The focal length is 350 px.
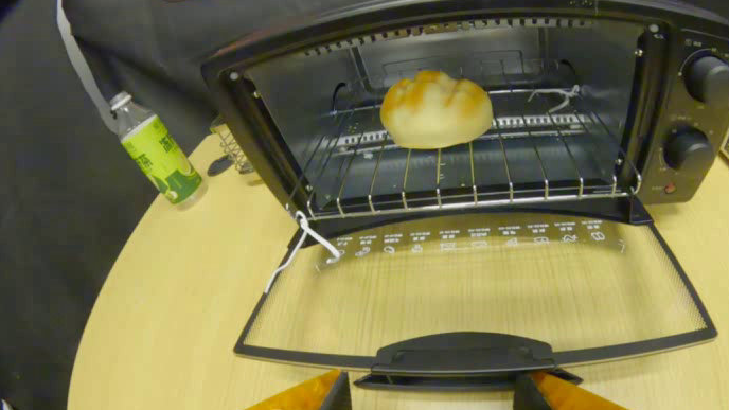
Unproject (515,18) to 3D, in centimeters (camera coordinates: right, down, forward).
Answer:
(6.5, -10.7, 13.3)

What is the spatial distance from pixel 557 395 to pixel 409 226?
20.7 cm

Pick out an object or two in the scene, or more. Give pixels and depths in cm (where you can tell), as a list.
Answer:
- black toaster oven (698, 120): 13.3 cm
- golden bread roll (436, 109)
- green label (156, 152): 38.0 cm
- wire rack (465, 173)
- white string (296, 252)

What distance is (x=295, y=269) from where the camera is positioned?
291mm

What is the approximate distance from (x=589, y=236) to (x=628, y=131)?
0.101m

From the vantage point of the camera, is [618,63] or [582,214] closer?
[618,63]

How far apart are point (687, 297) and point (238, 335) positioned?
34.7cm

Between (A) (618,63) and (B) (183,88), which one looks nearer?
(A) (618,63)

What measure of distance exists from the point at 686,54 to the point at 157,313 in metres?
0.494

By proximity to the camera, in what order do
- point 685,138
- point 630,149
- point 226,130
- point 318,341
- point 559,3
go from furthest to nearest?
point 226,130, point 318,341, point 630,149, point 685,138, point 559,3

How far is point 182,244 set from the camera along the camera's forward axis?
387 mm

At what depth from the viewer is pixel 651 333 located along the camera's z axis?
0.149m

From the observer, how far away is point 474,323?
0.203 m

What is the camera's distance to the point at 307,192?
0.861 ft

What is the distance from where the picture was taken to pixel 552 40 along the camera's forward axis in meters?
0.296

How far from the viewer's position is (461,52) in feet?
1.150

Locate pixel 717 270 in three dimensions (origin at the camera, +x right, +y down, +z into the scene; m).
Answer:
(0.264, 0.046, 0.155)

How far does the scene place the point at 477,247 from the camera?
25.1 cm
